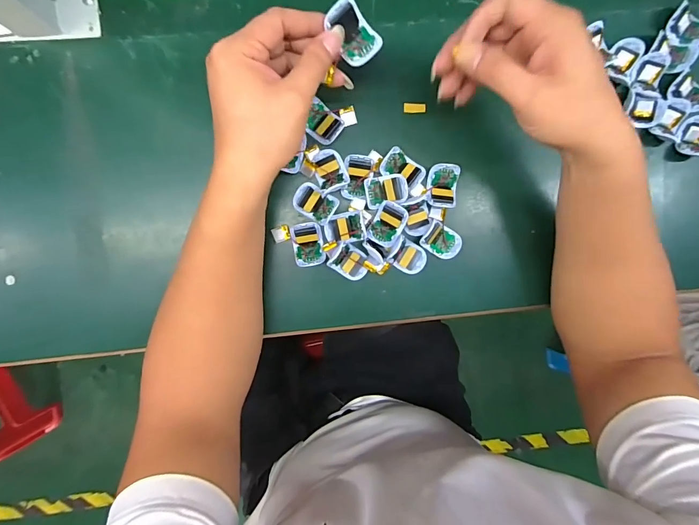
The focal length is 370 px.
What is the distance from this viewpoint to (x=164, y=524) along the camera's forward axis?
251mm

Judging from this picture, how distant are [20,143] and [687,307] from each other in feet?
3.237

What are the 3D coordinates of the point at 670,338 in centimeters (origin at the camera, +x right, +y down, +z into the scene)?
(28.9, 6.9, 33.8)

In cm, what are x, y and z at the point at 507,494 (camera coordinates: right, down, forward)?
(11.6, 17.0, 27.6)

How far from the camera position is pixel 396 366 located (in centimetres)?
52.3

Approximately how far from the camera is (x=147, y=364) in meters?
0.319

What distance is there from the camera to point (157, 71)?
35.4cm

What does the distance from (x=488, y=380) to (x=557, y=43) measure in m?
1.224

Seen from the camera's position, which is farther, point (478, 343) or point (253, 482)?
point (478, 343)

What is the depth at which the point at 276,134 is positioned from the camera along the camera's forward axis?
260mm

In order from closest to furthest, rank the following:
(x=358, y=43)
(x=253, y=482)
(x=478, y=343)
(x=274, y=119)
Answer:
(x=274, y=119) → (x=358, y=43) → (x=253, y=482) → (x=478, y=343)

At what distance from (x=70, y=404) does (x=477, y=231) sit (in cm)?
130.4

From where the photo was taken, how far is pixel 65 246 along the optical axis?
36.4cm

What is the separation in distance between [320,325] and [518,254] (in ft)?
0.748

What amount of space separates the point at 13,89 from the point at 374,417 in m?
0.498

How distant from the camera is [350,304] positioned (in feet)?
1.358

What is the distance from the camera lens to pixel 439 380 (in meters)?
0.518

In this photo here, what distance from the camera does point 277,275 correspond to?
0.406 m

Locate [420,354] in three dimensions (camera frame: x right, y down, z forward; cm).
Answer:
(9.9, 12.7, 52.1)

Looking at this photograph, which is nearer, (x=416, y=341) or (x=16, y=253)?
(x=16, y=253)

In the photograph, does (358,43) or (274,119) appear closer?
(274,119)

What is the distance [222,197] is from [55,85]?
0.726ft

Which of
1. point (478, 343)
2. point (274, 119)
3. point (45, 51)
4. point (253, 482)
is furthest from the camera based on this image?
point (478, 343)
